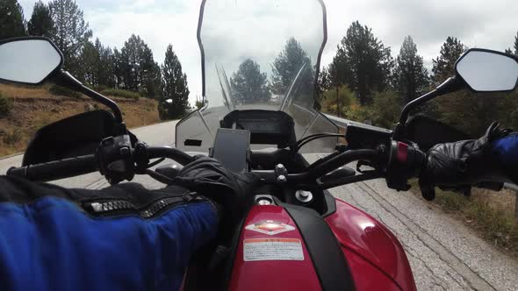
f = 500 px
Question: how wide the mirror stem at x=89, y=93 is?
(A) 16 mm (B) 33 mm (C) 67 mm
Answer: A

Question: What's the distance to the black glove at x=462, y=164 from the camera position?
(A) 2446 mm (B) 961 mm (C) 1533 mm (D) 602 mm
Answer: B

Question: how far apart the mirror stem at x=89, y=93 and the black glove at x=462, y=164
(A) 771 mm (B) 481 mm
Answer: A

Question: the depth at the mirror stem at x=89, y=93?
(A) 1059 mm (B) 613 mm
Answer: A

